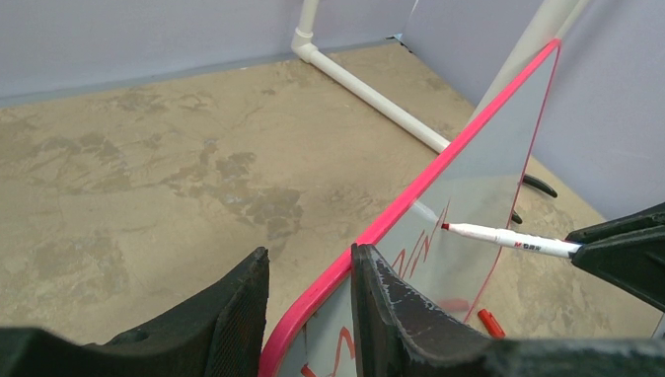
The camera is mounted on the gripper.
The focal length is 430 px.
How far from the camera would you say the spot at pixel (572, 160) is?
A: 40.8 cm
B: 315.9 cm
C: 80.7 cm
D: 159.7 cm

C

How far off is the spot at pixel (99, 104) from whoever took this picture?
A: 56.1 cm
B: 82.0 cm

A

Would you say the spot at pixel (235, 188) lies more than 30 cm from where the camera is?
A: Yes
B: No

A

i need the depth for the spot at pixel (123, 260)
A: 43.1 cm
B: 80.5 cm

A

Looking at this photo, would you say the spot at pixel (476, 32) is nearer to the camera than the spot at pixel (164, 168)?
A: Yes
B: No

B

